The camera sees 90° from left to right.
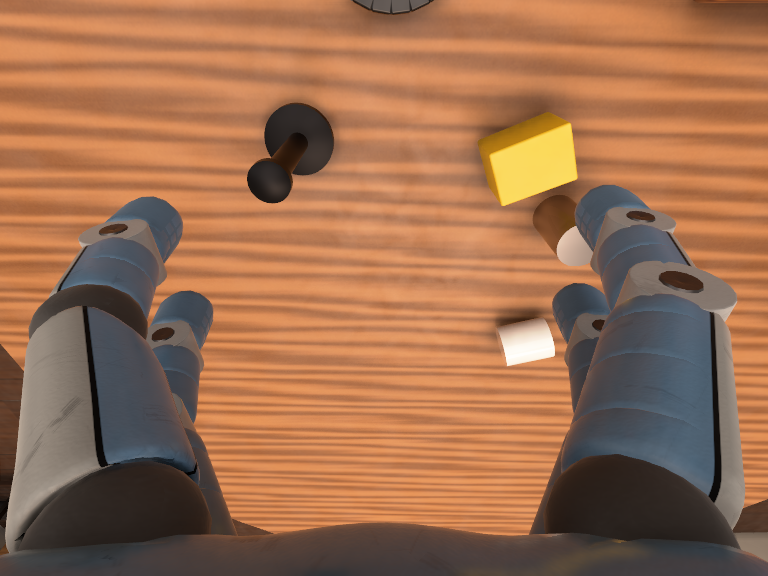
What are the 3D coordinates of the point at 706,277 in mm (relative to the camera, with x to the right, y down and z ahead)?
(63, -2, 75)

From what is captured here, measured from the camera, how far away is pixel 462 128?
1.034ft

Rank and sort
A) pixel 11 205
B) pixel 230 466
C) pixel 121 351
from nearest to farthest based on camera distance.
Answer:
pixel 121 351 → pixel 11 205 → pixel 230 466

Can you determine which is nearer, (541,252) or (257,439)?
(541,252)

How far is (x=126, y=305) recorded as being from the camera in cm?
7.7

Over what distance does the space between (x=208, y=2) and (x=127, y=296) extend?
0.932 feet

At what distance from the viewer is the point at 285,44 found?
28.1 centimetres

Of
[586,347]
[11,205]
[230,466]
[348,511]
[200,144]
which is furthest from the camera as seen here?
[348,511]

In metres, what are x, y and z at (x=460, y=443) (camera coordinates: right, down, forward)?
(0.113, 0.229, 0.562)

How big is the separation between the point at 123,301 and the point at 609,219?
0.117 m

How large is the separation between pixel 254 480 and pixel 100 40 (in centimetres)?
59.5

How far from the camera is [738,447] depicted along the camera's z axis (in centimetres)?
4.7

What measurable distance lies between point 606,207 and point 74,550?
12.7cm

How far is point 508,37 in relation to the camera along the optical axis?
280 millimetres

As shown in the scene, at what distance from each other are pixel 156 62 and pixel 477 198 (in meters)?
0.279

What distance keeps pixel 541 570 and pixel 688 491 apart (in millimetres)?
21

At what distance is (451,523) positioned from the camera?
70.1 cm

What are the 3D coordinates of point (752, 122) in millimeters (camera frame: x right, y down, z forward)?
(304, -136, 314)

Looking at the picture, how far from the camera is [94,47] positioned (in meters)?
0.282

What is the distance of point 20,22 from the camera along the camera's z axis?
0.273 metres

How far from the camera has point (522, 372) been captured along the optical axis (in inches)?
18.83

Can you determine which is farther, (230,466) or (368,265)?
(230,466)

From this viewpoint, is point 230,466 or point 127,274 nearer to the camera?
point 127,274
